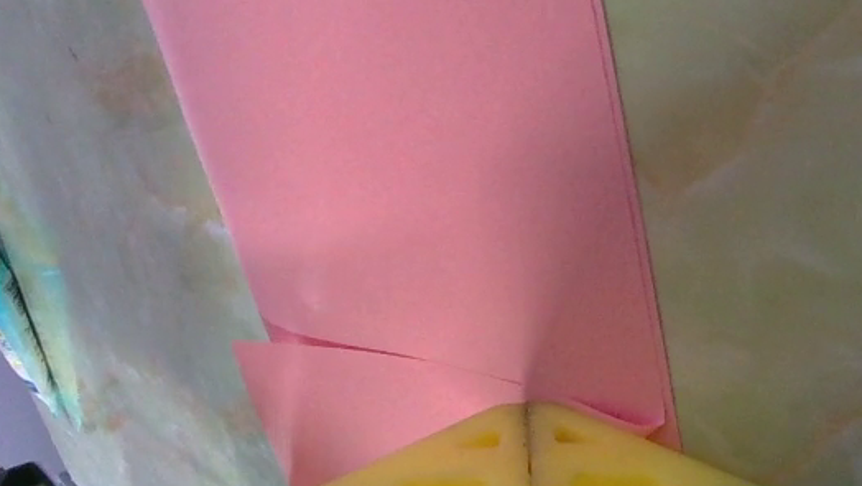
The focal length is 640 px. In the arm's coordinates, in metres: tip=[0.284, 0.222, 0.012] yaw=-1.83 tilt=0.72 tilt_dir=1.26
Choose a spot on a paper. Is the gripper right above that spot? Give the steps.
Paper: at (380, 81)
Going straight down, the gripper lands at: (536, 425)
Gap right in the image ≈ -0.025 m
Gap up in the image ≈ 0.048 m
Image right, in the arm's axes = (cos(yaw), sin(yaw)) = (cos(-1.83), sin(-1.83)) = (-0.256, -0.967)
Image up, in the arm's axes = (-sin(yaw), cos(yaw)) = (0.967, -0.256)
Move = gap right × image right + gap up × image up = -0.025 × (-0.256, -0.967) + 0.048 × (0.967, -0.256) = (0.053, 0.012) m
New position = tip + move = (0.284, 0.222) + (0.053, 0.012) = (0.337, 0.234) m
Distance to move = √(0.053² + 0.012²) = 0.054 m
Lined up (within 0.02 m)? 0.054 ≥ 0.02, so no
